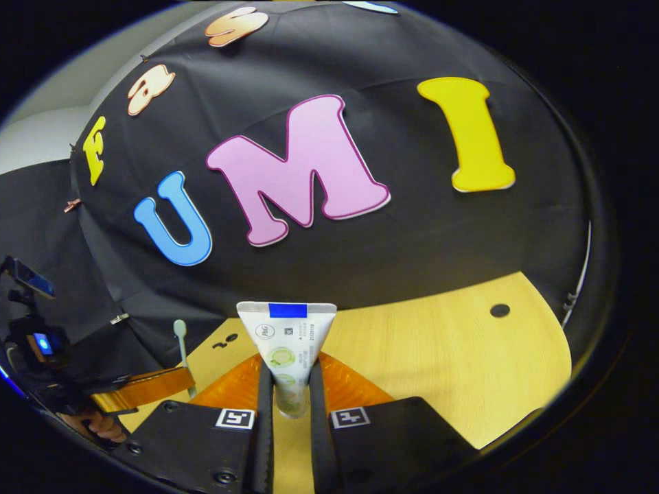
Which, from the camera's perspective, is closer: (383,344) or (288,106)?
(288,106)

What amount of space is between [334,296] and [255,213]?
1.065 feet

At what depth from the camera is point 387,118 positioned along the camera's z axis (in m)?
0.341

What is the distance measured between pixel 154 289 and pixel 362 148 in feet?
3.216

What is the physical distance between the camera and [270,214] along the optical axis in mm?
476

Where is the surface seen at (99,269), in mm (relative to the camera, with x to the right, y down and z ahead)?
(-1054, 112, 600)

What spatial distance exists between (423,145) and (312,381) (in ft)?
1.445

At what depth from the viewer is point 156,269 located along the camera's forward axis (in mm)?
668

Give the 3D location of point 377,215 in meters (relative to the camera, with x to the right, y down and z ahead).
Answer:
(0.099, -0.073, 0.443)

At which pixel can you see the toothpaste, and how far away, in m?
(287,346), 0.103 m

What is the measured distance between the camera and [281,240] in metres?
0.510

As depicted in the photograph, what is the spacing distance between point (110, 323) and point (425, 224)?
123.9 cm

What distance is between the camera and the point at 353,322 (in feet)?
1.880

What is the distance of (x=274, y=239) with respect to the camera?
1.670 ft

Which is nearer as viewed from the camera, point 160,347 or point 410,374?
point 410,374

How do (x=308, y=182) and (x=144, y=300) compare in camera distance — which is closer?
(x=308, y=182)

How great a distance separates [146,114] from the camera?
35.6 cm

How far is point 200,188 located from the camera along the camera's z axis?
1.518ft
